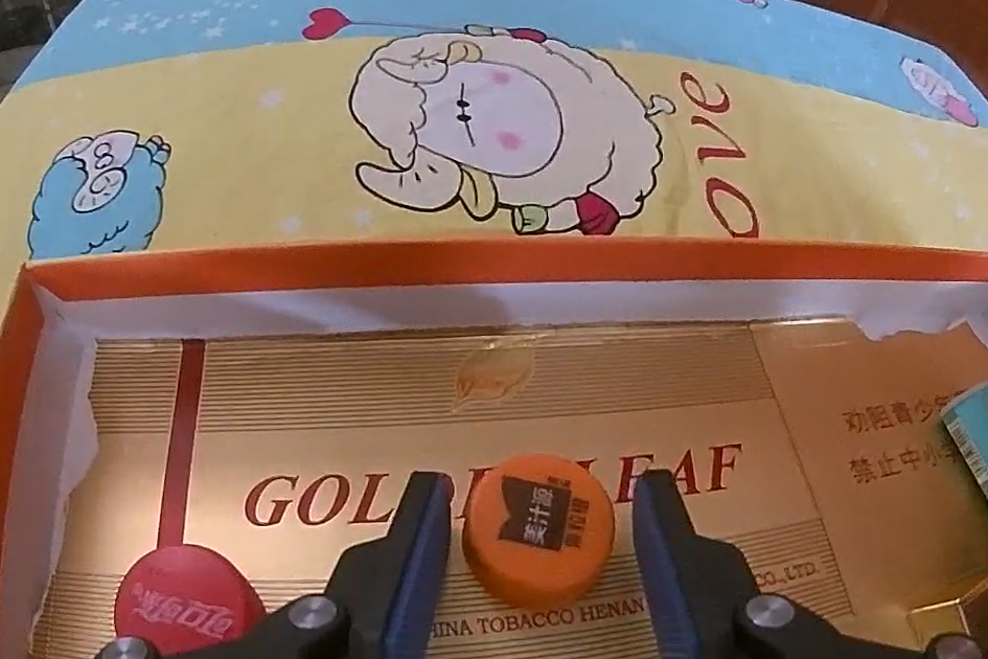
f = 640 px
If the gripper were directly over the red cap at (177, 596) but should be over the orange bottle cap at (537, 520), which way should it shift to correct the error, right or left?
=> right
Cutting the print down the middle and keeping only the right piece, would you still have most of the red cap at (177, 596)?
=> no
